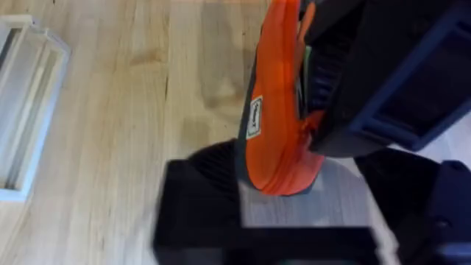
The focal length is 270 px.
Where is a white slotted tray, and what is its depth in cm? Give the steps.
Location: (26, 110)
Edge pixels: (34, 25), (34, 174)
Span in pixels = 174 - 25 = 149 px
Physical span: about 16.1 cm
Distance from the camera = focal length * physical span / span in pixels = 270 * 16.1 / 149 = 29.2 cm
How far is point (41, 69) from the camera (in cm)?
31.0
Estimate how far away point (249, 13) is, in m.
0.342
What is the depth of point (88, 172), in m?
0.291
